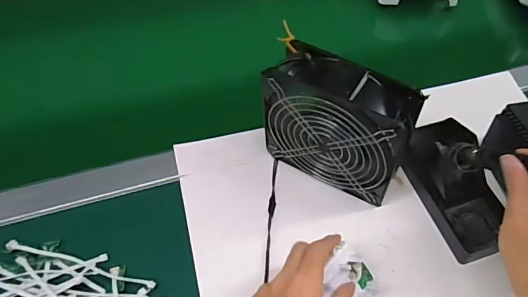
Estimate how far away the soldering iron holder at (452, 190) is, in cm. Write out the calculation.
Endpoints: (427, 124), (480, 259)
Physical size ≈ 16.0 cm
Size in pixels = sqrt((480 - 427)^2 + (259 - 124)^2) = 145 px
Focal length ≈ 430 px
Depth = focal length * physical size / size in pixels = 430 * 16.0 / 145 = 47.4 cm
